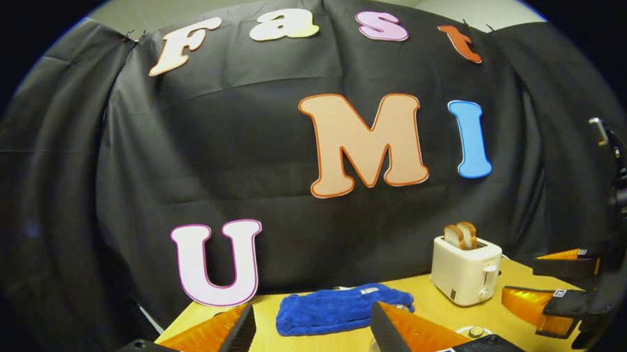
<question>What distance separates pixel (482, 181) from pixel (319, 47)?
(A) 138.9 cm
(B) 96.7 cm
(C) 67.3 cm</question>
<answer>C</answer>
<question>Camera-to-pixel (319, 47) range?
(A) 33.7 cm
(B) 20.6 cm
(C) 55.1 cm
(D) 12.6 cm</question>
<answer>C</answer>
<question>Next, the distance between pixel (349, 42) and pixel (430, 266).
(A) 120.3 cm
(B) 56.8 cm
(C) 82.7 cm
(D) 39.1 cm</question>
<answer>C</answer>
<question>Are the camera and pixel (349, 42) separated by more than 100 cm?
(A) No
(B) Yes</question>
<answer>A</answer>
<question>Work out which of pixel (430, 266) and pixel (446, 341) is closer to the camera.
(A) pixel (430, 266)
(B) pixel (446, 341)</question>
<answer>B</answer>
